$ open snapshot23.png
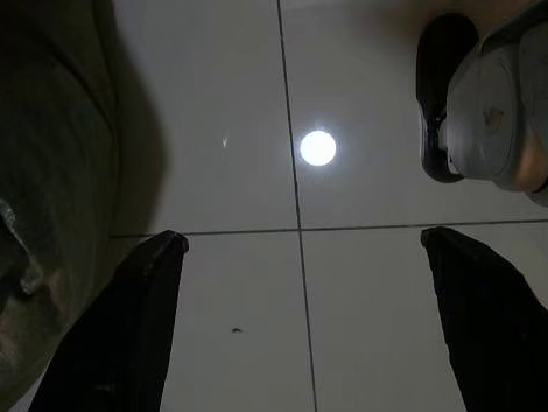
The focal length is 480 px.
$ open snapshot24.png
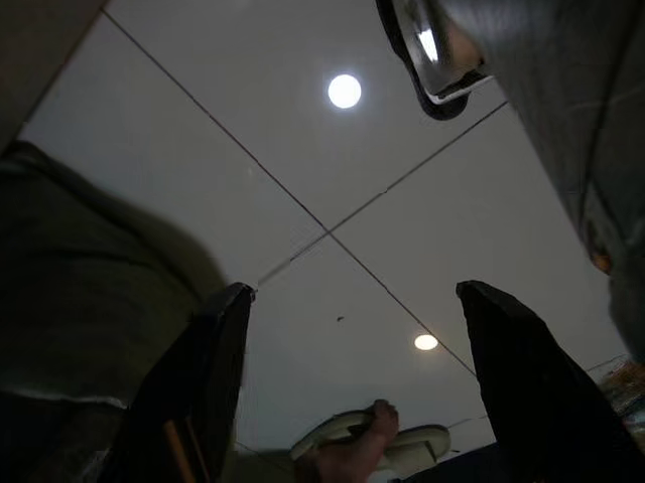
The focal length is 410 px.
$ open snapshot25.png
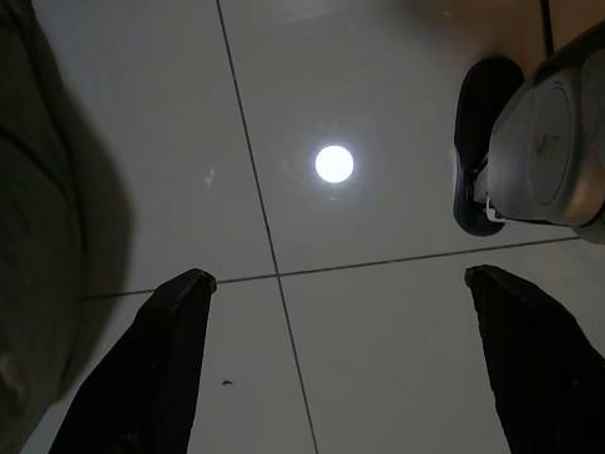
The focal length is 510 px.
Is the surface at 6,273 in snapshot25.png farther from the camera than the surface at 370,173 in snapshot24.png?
Nope
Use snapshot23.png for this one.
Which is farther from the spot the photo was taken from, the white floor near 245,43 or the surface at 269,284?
surface at 269,284
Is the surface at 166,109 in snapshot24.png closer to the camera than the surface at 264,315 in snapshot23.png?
Yep
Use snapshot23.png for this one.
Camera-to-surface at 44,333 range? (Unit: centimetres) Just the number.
39.7
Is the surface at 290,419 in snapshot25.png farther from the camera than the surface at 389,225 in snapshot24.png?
Yep
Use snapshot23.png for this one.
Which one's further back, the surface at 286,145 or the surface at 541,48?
surface at 286,145
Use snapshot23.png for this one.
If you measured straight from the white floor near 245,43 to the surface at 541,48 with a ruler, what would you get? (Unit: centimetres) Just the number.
42.3
